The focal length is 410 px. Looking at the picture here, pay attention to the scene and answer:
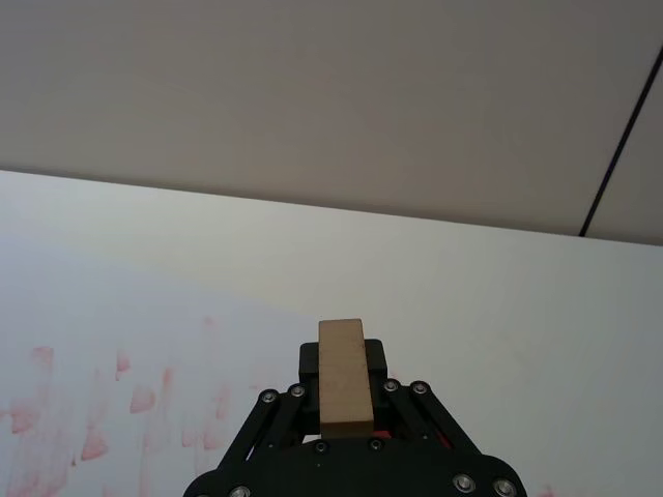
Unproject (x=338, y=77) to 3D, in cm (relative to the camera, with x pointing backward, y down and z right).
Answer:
(-32.7, -13.8, 0.4)

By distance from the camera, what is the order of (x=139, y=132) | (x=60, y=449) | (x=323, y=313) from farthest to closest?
1. (x=139, y=132)
2. (x=323, y=313)
3. (x=60, y=449)

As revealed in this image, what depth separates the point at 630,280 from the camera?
0.30m

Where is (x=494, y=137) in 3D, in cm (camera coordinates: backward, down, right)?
(-32.7, -9.0, 13.0)

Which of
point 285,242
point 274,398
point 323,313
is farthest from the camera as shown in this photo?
point 285,242

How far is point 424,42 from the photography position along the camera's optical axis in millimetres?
303

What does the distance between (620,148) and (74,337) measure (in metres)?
0.41

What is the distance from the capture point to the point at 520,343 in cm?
25.8

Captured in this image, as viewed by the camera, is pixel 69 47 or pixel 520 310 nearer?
pixel 520 310

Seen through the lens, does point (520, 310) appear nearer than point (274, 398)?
No

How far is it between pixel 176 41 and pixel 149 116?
75mm

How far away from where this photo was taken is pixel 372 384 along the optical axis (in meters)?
0.14

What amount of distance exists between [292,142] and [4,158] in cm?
33.1

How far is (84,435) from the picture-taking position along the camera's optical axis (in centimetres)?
20.7

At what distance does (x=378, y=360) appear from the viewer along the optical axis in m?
0.15

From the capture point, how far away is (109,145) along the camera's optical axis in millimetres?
402

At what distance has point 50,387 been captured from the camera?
0.23 metres

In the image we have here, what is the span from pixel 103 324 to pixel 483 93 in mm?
316

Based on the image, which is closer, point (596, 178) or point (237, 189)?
point (596, 178)

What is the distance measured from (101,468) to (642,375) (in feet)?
1.00

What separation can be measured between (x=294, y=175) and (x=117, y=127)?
18.0 cm

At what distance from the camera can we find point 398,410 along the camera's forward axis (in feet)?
0.43

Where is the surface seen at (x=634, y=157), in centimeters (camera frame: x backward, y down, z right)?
(-31.5, -7.1, 23.5)
